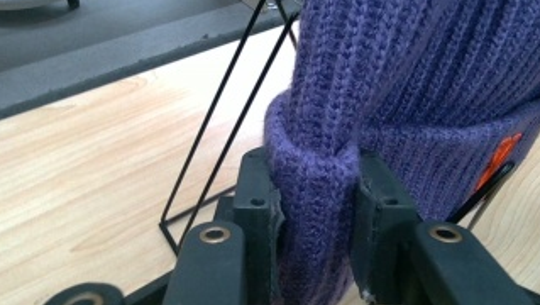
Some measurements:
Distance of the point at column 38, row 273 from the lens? Approximately 0.272 m.
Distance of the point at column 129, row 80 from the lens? Approximately 0.428 m.
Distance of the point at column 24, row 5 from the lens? Approximately 1.508 m.
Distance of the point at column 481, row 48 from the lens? Approximately 0.106 m.
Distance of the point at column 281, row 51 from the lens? Approximately 0.491 m.
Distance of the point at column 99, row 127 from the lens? Approximately 0.375 m.
